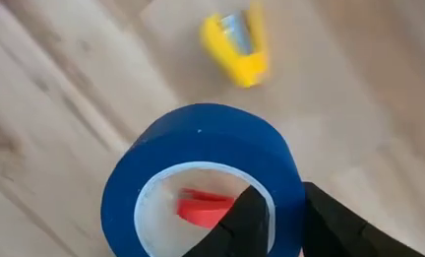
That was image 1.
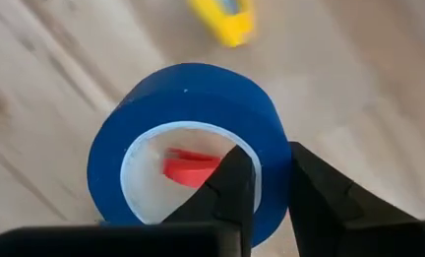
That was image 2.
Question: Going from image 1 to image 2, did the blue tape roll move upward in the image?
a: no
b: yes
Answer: b

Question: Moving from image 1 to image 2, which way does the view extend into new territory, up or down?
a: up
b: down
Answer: b

